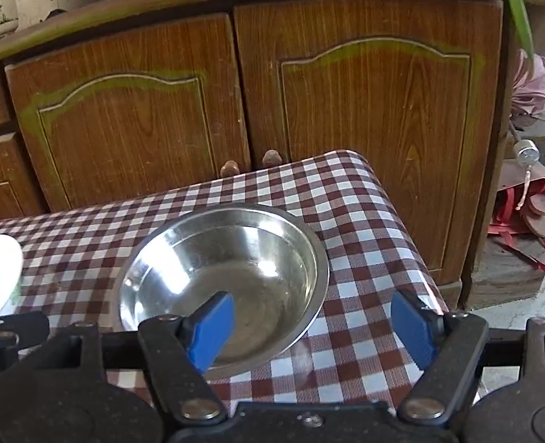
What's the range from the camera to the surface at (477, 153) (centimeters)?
52.6 cm from the camera.
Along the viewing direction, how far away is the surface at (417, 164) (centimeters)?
54.1 cm from the camera.
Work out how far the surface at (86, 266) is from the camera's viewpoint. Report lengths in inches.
Its depth is about 14.7 in.
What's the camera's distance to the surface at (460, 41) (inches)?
Approximately 16.8 in.
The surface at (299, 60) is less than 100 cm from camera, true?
yes
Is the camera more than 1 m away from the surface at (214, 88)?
no
